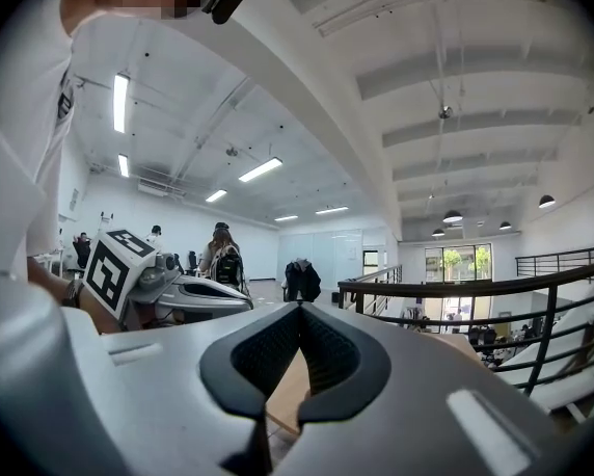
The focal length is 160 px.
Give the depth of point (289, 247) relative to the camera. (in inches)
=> Around 242.7 inches
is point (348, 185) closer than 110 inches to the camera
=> No
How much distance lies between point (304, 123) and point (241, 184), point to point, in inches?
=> Around 170.5 inches
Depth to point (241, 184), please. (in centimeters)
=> Around 478.1 centimeters
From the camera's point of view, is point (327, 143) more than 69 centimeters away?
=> Yes
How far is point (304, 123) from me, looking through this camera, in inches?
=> Around 38.5 inches
